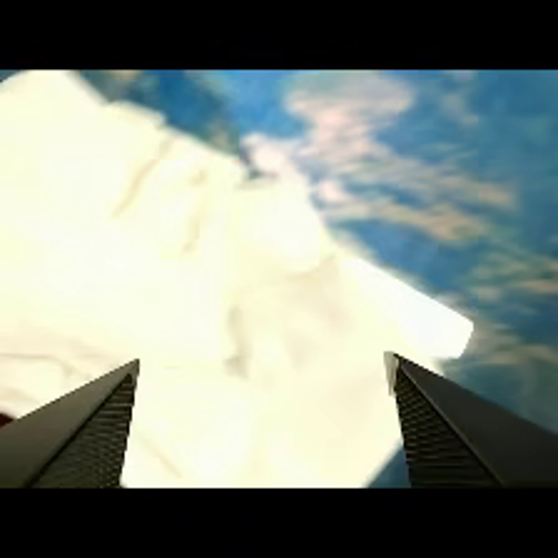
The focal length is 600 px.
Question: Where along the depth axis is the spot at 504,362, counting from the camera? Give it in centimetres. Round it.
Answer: It's 46 cm away.

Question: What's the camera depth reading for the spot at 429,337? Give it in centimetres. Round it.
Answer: 44 cm or so.

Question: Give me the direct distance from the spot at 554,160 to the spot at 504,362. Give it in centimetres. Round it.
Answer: approx 16 cm

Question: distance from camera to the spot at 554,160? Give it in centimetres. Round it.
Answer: It's roughly 47 cm from the lens.

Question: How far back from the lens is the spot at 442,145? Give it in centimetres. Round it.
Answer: 44 cm or so.

